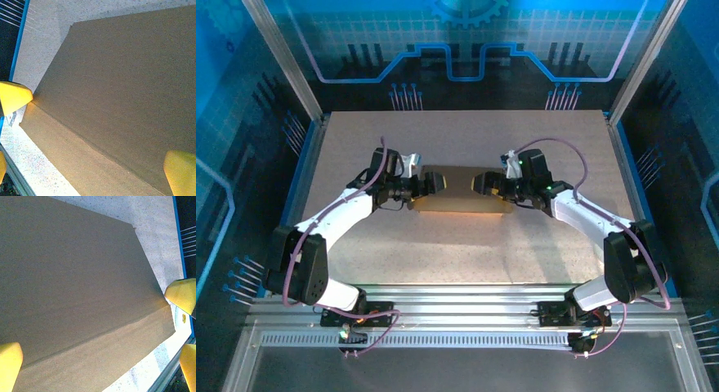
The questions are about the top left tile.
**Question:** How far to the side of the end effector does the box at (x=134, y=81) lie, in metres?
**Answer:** Roughly 0.048 metres right for the box at (x=134, y=81).

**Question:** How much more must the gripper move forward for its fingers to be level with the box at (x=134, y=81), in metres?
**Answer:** About 0.075 metres.

